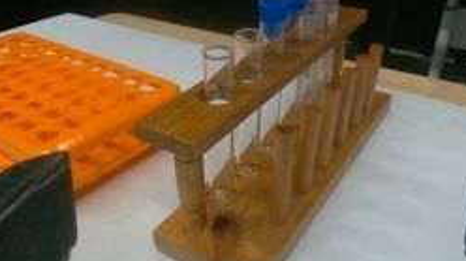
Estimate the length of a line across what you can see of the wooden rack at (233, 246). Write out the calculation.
True size ≈ 16.5 cm
Opposite edges: (168, 254), (316, 39)
Size in pixels = √((316 - 168)² + (254 - 39)²) = 261 px
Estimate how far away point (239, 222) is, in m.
0.230
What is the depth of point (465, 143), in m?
0.317
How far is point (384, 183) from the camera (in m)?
0.278
